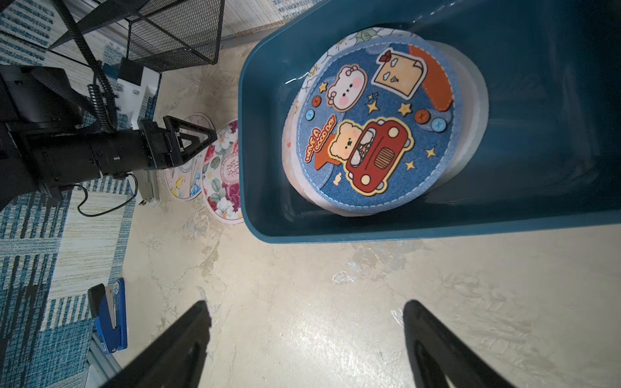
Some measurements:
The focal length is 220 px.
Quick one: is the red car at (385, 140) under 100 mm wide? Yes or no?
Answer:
Yes
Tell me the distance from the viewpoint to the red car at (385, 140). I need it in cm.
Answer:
Roughly 23.1 cm from the viewpoint.
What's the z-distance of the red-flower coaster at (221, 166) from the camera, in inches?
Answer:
The depth is 16.4 in.
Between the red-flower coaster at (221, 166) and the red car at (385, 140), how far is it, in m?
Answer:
About 0.308 m.
